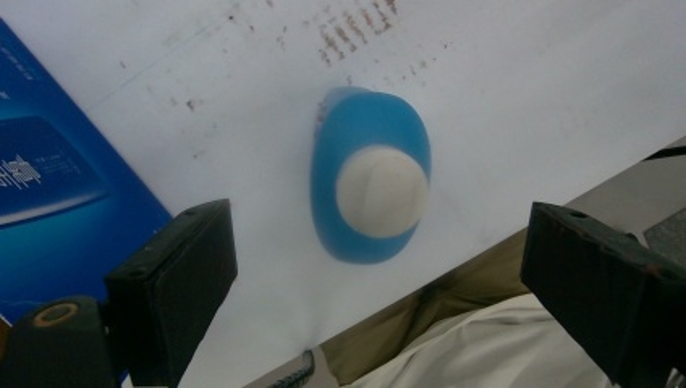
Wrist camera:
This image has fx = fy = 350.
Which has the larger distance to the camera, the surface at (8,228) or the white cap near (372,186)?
As for the surface at (8,228) and the white cap near (372,186), the farther away is the surface at (8,228).
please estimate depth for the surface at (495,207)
Seen from the camera, the surface at (495,207) lies at a depth of 340 mm.
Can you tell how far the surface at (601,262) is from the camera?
The z-distance from the camera to the surface at (601,262) is 71 mm.
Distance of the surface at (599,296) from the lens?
Relative to the camera, the surface at (599,296) sits at a depth of 72 mm.
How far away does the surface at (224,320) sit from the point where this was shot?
The camera depth at the surface at (224,320) is 345 mm.
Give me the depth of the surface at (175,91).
From the viewpoint of this photo, the surface at (175,91) is 281 mm away.
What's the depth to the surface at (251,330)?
Seen from the camera, the surface at (251,330) lies at a depth of 352 mm.
